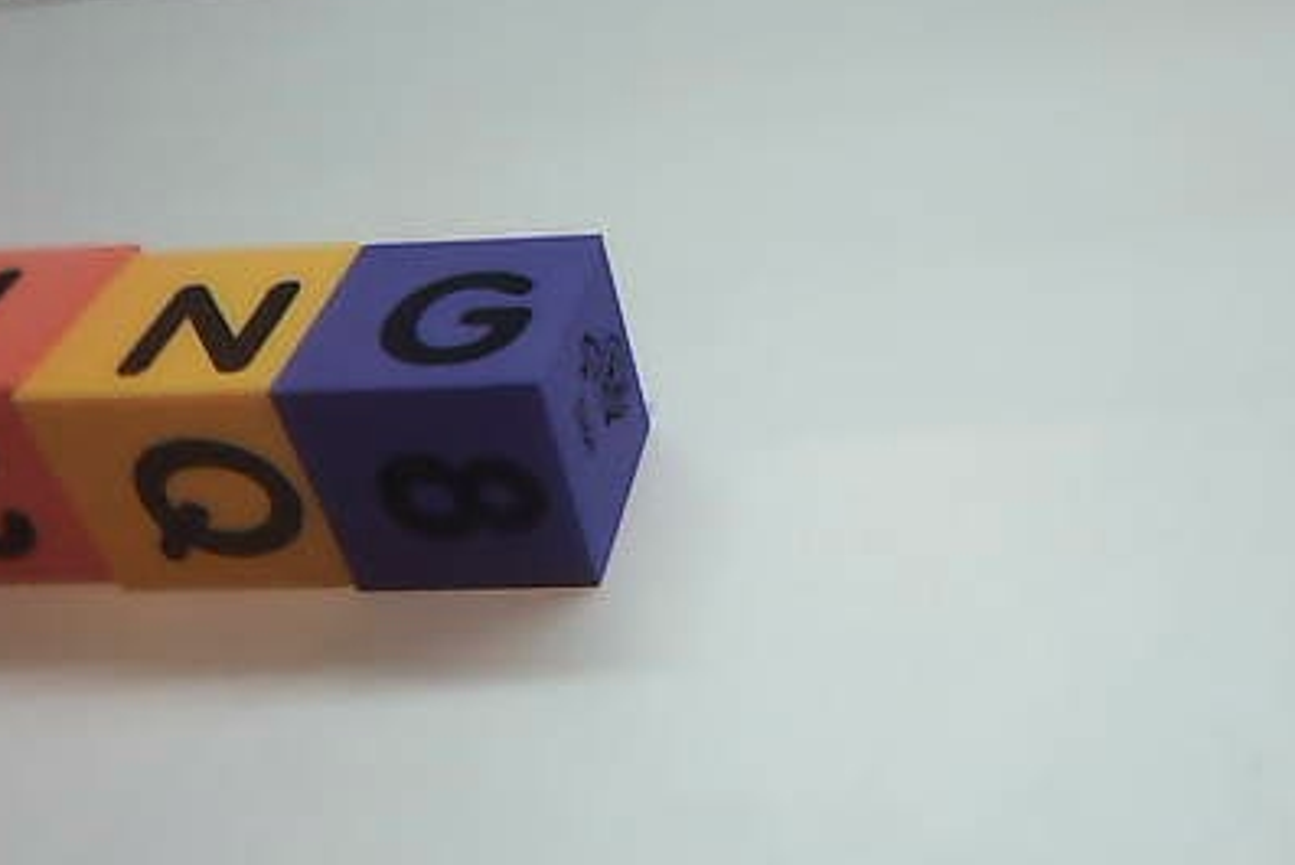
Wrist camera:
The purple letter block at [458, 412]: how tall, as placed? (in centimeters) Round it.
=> 5 cm
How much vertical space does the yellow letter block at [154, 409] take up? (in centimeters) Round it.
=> 5 cm
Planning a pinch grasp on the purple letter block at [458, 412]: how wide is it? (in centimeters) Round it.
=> 8 cm
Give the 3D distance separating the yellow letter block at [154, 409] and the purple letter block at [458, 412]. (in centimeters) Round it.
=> 6 cm
